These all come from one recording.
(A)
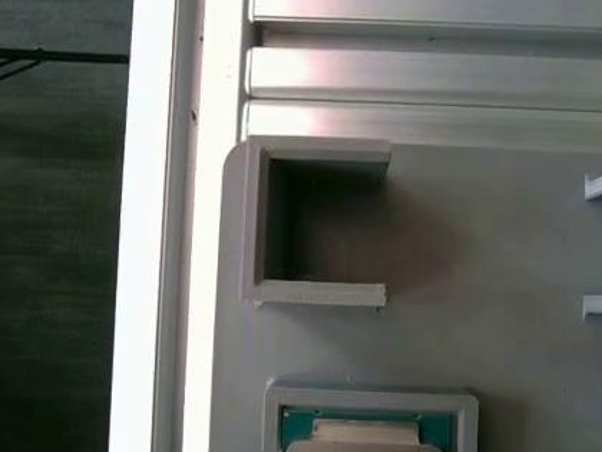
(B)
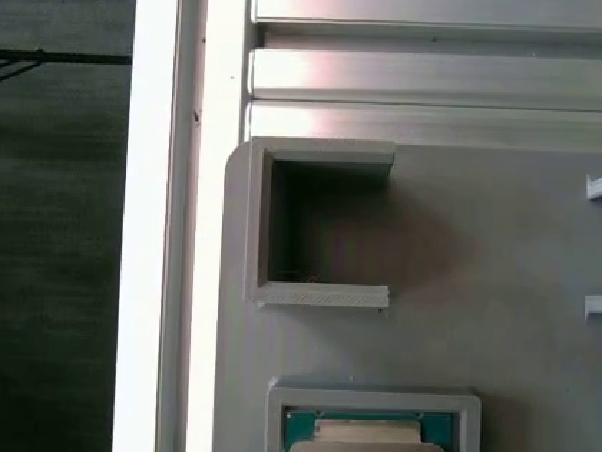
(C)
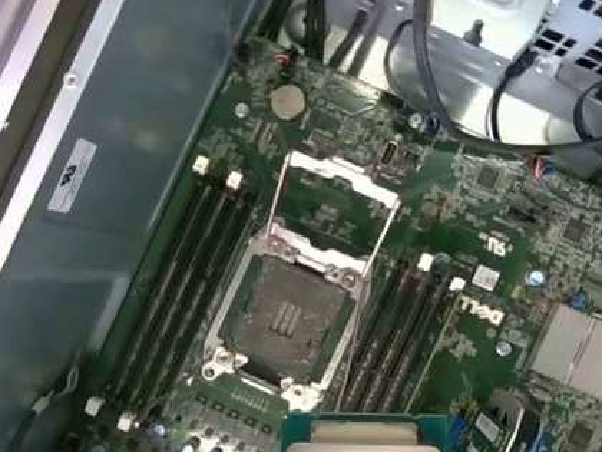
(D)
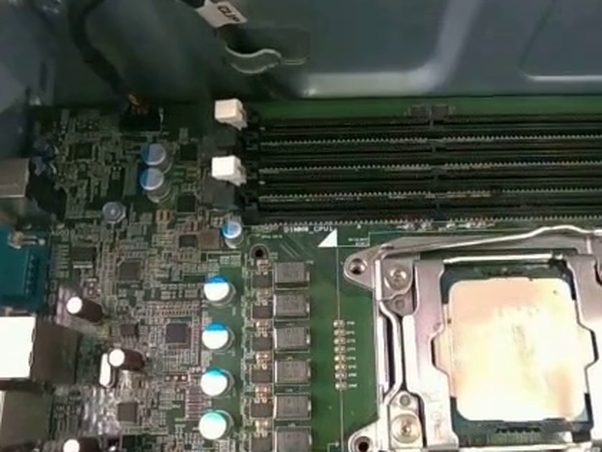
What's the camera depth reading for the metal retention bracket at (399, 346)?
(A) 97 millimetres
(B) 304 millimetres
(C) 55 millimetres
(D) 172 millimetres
(D)
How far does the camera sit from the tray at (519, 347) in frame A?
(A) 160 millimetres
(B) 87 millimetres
(A)
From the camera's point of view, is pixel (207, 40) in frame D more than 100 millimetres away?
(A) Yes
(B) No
(A)
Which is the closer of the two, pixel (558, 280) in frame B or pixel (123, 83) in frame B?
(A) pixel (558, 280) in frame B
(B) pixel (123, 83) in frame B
(A)
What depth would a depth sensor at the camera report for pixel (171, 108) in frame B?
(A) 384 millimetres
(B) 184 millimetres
(B)
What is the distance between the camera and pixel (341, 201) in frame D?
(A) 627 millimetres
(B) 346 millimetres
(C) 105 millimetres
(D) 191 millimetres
(D)
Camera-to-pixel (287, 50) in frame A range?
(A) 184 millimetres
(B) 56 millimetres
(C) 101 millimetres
(A)
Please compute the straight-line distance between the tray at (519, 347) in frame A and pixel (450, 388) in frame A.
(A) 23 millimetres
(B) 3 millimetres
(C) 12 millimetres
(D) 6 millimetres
(A)
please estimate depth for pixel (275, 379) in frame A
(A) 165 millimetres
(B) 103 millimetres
(A)
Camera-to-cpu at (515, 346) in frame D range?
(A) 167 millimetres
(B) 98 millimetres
(A)
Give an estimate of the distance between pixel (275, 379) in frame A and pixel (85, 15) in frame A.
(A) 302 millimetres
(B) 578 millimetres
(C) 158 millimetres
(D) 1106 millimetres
(D)
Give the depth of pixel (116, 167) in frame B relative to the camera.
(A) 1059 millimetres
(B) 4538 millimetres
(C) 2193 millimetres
(A)
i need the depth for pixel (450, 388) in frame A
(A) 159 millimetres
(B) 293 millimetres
(A)
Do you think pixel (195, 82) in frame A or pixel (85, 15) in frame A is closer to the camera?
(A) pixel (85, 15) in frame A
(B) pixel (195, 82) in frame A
(B)
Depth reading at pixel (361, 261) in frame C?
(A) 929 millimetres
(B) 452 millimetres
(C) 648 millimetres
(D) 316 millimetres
(D)
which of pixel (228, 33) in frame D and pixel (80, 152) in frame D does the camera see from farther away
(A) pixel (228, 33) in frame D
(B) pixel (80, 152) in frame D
(B)
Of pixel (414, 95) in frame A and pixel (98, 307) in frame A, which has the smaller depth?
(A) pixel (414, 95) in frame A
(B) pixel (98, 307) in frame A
(A)
